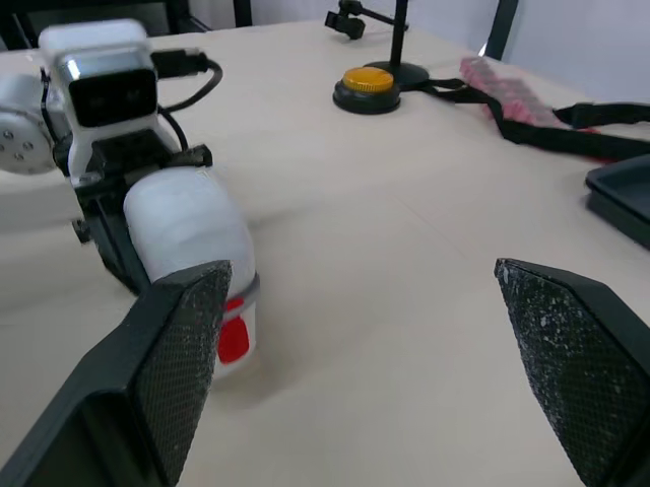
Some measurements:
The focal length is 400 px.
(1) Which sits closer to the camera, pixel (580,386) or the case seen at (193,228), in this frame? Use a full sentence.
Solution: In the comparison between pixel (580,386) and the case seen at (193,228), the closer to the camera is pixel (580,386).
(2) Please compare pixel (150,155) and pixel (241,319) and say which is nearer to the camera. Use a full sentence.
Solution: Of the two, pixel (150,155) and pixel (241,319), the one nearest the camera is pixel (241,319).
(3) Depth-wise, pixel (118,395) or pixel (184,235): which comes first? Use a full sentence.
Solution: From the camera's viewpoint, the closer of pixel (118,395) and pixel (184,235) is pixel (118,395).
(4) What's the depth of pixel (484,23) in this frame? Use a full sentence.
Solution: The depth of pixel (484,23) is 75.3 cm.
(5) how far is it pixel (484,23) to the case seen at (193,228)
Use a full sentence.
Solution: The case seen at (193,228) lies at a distance from pixel (484,23) of about 81.2 cm.
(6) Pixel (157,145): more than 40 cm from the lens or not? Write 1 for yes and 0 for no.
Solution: 0
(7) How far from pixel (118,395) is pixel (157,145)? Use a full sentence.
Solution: Pixel (118,395) lies at a distance from pixel (157,145) of about 18.3 cm.
